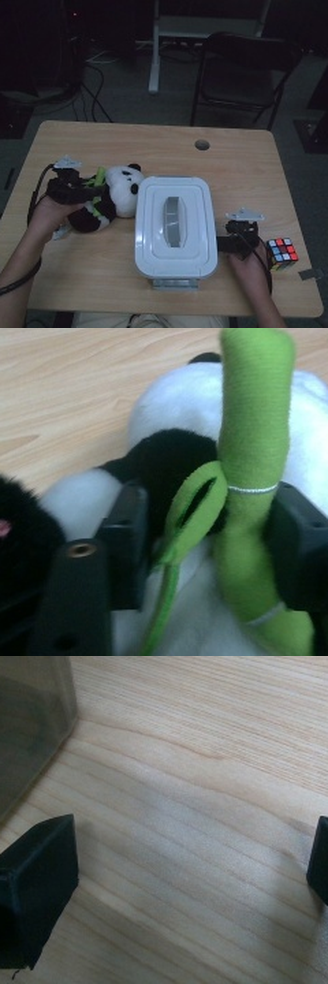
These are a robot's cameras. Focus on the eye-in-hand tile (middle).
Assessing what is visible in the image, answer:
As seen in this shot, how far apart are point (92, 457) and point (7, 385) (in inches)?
3.86

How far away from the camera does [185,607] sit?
0.093 meters

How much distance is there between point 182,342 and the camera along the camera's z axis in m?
0.312

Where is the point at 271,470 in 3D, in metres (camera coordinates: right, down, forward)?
(0.030, -0.006, 0.081)

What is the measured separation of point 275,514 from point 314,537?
0.018 m

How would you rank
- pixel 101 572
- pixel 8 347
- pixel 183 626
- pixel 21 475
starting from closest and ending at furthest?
pixel 101 572 < pixel 183 626 < pixel 21 475 < pixel 8 347

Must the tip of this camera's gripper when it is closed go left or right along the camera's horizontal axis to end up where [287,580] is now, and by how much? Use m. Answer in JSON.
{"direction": "right", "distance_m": 0.017}

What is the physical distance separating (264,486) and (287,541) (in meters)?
0.017

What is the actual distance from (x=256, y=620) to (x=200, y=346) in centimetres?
30.0

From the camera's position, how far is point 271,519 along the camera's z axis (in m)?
0.088

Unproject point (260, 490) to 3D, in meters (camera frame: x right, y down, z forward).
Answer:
(0.028, -0.001, 0.083)

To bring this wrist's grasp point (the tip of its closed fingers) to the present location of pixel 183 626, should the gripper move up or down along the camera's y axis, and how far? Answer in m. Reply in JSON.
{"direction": "down", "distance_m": 0.034}

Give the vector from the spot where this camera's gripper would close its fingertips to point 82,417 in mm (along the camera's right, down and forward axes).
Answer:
(-80, -67, 128)

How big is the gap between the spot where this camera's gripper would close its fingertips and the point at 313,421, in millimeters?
60

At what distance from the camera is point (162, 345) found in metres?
0.304

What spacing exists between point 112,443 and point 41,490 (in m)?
0.063

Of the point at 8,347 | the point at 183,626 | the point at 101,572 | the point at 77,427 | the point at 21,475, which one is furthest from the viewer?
the point at 8,347

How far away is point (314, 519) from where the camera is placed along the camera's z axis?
73 mm

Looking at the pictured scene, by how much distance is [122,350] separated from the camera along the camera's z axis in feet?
0.951

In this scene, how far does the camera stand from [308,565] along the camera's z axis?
0.070 metres

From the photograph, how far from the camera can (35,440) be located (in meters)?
0.223

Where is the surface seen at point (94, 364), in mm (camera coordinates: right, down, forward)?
(-63, -117, 274)

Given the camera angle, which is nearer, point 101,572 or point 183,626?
point 101,572

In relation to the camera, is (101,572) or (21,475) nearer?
(101,572)

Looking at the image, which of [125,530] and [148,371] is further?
[148,371]

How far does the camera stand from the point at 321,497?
99 millimetres

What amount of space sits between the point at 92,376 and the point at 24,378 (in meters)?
0.055
